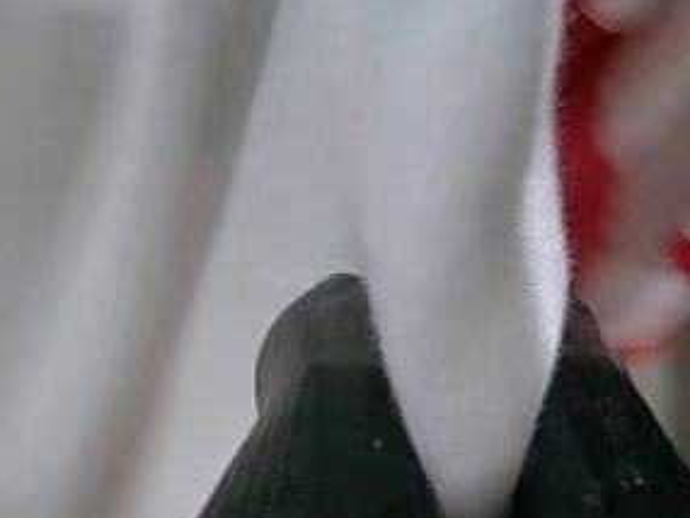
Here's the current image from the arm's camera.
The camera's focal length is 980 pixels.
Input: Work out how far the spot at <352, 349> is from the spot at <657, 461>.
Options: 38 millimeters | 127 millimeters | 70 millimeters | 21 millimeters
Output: 21 millimeters
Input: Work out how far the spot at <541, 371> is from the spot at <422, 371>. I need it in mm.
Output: 8 millimeters
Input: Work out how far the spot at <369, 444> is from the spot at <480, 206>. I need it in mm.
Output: 17 millimeters
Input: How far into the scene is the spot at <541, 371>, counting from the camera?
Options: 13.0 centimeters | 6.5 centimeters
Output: 6.5 centimeters
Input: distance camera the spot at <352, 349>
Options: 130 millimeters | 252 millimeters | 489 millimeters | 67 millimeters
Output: 67 millimeters
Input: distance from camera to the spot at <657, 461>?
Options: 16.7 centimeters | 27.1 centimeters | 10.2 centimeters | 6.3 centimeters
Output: 6.3 centimeters
